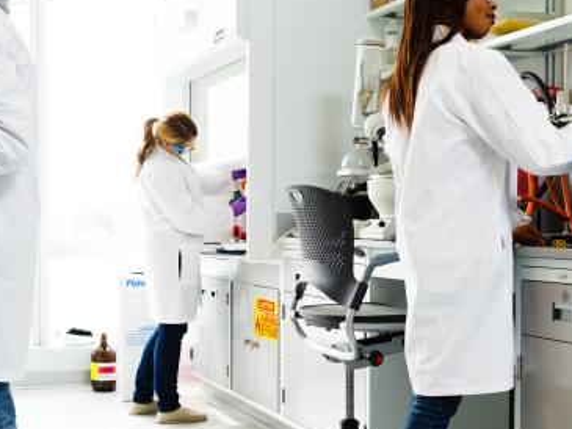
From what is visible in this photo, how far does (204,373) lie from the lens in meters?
4.86

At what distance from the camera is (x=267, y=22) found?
393 centimetres

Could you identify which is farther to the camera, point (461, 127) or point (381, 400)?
point (381, 400)

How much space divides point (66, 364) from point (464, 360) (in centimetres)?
349

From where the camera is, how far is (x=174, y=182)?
4.50 m

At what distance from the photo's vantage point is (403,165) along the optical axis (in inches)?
97.0

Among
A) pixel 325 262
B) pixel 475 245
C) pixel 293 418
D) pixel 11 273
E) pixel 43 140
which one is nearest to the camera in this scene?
pixel 11 273

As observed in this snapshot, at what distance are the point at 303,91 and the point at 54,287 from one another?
2229 mm

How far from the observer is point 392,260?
2742mm

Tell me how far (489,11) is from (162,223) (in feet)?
7.75

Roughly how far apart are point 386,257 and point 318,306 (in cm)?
47

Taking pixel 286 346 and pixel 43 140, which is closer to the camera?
pixel 286 346

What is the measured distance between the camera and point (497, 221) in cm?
230

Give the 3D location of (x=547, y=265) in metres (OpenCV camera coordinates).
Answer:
(0.61, 0.12, 2.33)

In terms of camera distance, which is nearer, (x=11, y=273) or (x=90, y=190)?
(x=11, y=273)

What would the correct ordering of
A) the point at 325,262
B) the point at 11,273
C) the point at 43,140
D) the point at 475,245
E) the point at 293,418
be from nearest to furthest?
the point at 11,273 → the point at 475,245 → the point at 325,262 → the point at 293,418 → the point at 43,140

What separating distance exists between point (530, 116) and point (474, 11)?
0.38 meters

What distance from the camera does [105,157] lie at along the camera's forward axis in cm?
554

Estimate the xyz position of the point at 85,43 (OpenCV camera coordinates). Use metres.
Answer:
(-1.15, -0.98, 5.55)

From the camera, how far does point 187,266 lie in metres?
4.46

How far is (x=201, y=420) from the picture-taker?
4.38 metres

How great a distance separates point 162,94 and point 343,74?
192 cm

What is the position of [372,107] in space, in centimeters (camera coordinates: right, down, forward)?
(32, -40, 373)
